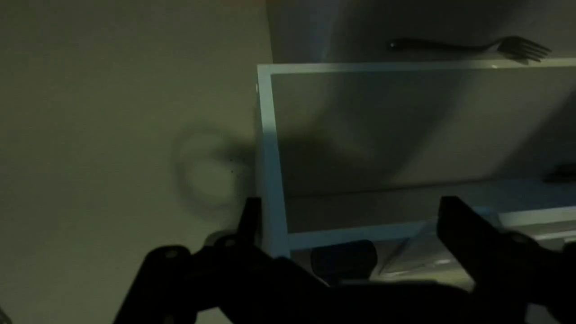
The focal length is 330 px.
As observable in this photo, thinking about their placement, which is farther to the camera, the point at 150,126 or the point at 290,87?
the point at 150,126

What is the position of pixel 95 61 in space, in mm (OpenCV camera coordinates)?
(-409, -215, 693)

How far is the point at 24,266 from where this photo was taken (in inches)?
23.30

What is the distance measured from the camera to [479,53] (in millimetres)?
369

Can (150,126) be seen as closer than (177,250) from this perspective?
No

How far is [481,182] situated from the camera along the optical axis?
761 millimetres

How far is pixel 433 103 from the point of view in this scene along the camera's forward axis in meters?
0.434

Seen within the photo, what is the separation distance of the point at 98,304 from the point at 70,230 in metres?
0.150

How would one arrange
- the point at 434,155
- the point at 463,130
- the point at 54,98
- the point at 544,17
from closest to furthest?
1. the point at 544,17
2. the point at 463,130
3. the point at 434,155
4. the point at 54,98

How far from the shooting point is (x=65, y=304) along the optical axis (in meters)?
0.577

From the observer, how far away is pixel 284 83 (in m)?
0.359

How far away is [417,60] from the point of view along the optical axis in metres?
0.369

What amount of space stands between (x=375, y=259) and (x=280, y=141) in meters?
0.249

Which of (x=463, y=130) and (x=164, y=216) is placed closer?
(x=463, y=130)

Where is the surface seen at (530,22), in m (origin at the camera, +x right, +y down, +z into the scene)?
(0.245, -0.144, 0.337)

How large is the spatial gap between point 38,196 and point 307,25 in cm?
60.2

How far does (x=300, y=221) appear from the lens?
68.2 centimetres

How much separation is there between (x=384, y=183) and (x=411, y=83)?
13.30 inches

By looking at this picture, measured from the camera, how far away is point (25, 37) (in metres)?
0.693

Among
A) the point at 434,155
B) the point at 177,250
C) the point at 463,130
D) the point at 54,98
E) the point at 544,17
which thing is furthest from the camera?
the point at 54,98

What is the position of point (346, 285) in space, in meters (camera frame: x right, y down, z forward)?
(0.014, 0.031, 0.085)

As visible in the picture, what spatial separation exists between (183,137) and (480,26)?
564 millimetres

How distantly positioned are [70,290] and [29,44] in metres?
0.507
